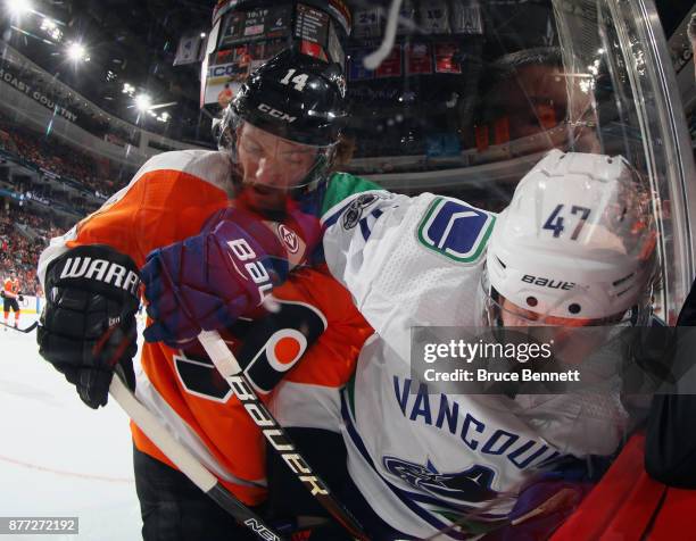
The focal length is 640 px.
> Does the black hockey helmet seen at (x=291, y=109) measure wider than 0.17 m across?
Yes
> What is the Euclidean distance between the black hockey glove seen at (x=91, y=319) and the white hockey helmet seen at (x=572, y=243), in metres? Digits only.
0.829
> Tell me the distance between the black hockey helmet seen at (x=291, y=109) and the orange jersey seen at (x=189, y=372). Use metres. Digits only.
0.576
